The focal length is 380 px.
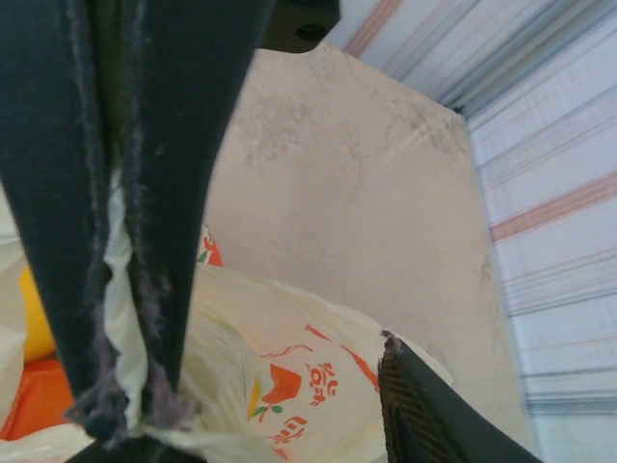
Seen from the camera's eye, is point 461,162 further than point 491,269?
Yes

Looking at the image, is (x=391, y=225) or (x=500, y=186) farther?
(x=500, y=186)

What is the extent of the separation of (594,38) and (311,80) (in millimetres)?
446

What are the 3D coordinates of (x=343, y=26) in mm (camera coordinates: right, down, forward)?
(65, -350, 652)

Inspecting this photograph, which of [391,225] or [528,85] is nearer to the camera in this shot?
[391,225]

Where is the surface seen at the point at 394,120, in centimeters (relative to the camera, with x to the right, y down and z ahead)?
(14.2, -17.5, 60.8)

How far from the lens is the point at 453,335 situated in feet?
1.574

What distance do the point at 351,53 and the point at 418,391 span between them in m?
0.724

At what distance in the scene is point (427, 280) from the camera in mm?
496

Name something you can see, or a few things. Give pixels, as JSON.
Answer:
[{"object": "printed bag", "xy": [289, 386]}]

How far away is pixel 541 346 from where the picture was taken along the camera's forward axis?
53.0 centimetres

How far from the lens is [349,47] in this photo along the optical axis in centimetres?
68.8

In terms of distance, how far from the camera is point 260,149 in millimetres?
443

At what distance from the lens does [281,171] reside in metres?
0.446

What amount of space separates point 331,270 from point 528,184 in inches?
15.82

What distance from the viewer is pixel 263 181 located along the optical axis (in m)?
0.427

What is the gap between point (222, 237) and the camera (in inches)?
14.71

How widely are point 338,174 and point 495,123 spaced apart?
0.398 meters
